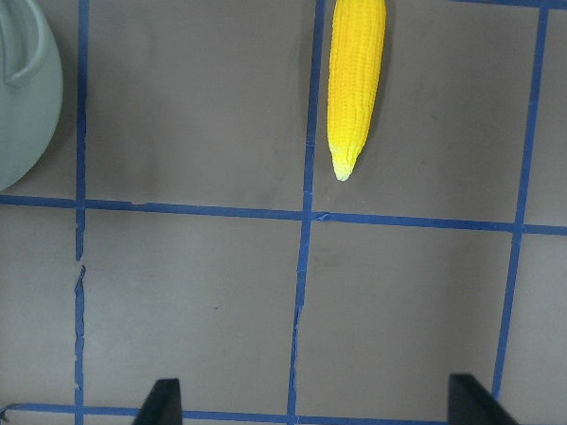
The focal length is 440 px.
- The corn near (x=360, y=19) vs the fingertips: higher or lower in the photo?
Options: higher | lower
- higher
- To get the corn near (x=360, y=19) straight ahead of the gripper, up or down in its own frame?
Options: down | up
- up
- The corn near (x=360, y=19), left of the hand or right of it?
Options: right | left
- right
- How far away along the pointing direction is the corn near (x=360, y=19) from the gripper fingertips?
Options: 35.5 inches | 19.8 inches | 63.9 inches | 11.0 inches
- 11.0 inches
